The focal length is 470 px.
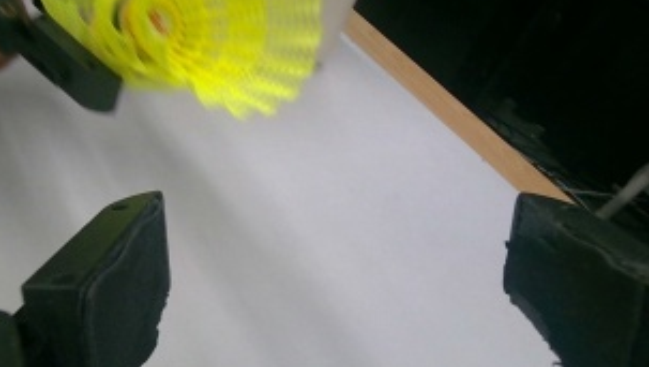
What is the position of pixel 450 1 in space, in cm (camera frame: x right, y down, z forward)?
(38.6, -55.9, 145.7)

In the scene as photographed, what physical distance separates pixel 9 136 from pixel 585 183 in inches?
68.25

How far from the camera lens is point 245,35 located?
0.575 ft

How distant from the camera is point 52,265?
0.210 feet

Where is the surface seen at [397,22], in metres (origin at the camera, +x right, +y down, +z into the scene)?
(0.241, -0.536, 1.575)

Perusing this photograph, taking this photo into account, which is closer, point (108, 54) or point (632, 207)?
point (108, 54)

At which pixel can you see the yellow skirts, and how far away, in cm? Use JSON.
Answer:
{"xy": [195, 5], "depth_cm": 17.2}

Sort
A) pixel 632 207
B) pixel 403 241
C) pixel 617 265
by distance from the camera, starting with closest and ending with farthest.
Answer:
pixel 617 265 < pixel 403 241 < pixel 632 207

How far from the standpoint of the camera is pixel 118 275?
69mm

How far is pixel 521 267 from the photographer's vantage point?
93 mm

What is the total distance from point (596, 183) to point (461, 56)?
62.2 cm

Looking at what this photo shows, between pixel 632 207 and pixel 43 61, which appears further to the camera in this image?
pixel 632 207

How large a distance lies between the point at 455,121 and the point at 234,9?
37.8 centimetres

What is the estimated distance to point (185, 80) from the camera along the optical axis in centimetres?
17.2

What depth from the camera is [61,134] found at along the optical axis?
0.921 feet

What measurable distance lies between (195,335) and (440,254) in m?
0.180

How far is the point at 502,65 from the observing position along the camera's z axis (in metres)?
1.452

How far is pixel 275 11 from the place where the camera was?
173 millimetres
